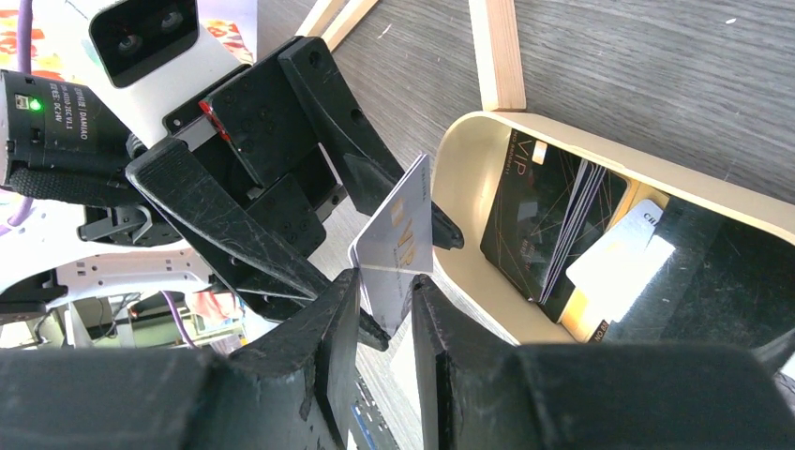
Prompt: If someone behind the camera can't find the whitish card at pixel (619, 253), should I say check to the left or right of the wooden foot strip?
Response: Right

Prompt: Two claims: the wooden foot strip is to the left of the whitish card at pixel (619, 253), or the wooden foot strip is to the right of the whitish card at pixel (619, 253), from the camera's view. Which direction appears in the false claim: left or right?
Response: Right

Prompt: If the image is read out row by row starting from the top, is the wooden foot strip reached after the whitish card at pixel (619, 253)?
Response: No

